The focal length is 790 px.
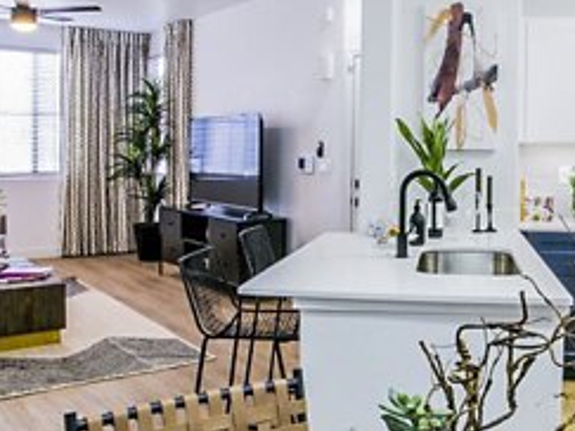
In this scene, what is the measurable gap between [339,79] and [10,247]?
4.84 metres

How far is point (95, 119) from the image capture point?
9.46 metres

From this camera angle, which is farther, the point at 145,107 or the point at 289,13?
the point at 145,107

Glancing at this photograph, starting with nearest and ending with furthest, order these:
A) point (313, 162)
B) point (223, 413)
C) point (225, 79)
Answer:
point (223, 413) → point (313, 162) → point (225, 79)

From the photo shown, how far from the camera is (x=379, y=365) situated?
2519mm

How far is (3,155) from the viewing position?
360 inches

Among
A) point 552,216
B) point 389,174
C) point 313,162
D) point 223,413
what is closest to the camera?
point 223,413

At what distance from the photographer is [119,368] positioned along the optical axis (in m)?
4.79

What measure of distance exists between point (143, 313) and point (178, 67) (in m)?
3.42

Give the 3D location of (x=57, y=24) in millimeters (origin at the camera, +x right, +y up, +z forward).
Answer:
(-2515, 2112, 8993)

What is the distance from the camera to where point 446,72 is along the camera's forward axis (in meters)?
4.27

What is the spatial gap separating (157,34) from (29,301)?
16.6 feet

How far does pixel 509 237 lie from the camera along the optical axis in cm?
389

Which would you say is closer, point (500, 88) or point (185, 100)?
point (500, 88)

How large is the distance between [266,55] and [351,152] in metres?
1.63

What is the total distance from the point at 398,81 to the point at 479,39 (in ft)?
1.62

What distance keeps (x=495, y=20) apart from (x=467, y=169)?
828mm

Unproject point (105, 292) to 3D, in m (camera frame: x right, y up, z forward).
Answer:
(-1.60, -0.68, 7.22)

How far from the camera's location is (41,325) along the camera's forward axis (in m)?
5.28

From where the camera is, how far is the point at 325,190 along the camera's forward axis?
6472 millimetres

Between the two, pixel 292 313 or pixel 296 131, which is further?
pixel 296 131

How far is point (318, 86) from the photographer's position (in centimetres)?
652

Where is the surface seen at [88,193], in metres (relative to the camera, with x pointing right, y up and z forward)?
(-2.28, 0.27, 9.45)
